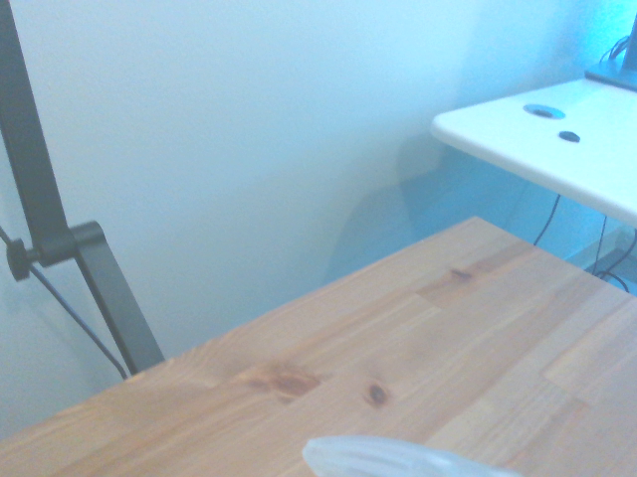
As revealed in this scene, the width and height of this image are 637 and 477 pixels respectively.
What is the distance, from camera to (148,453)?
0.378 metres

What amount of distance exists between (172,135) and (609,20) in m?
1.099

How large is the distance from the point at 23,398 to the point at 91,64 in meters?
0.423

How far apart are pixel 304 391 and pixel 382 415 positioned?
0.059 metres

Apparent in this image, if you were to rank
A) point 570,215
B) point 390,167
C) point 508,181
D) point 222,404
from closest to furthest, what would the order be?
point 222,404 → point 390,167 → point 508,181 → point 570,215

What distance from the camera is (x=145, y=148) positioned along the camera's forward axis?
705 mm

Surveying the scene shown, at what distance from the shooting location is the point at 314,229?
0.995 meters

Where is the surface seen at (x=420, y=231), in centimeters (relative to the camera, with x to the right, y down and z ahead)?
(21.6, -3.0, 123.9)

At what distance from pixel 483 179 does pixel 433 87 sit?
13.87 inches

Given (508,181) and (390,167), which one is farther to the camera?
(508,181)

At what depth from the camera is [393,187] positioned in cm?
109.4

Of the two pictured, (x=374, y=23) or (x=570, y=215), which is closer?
(x=374, y=23)

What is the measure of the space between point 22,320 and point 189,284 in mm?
229

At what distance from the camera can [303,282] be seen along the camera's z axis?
3.430 feet

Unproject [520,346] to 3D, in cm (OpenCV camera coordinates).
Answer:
(17.2, 8.5, 51.1)

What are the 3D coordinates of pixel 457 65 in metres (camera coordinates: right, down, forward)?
(0.244, -0.312, 1.043)

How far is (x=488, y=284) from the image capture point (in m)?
0.585

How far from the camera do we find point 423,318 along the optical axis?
527 mm

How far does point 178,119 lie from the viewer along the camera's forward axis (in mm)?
715

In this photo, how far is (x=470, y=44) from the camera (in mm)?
1038

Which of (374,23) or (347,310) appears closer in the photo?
(347,310)

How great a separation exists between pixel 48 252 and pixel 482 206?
1.075 metres

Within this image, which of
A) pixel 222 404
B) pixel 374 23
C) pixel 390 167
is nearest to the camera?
pixel 222 404
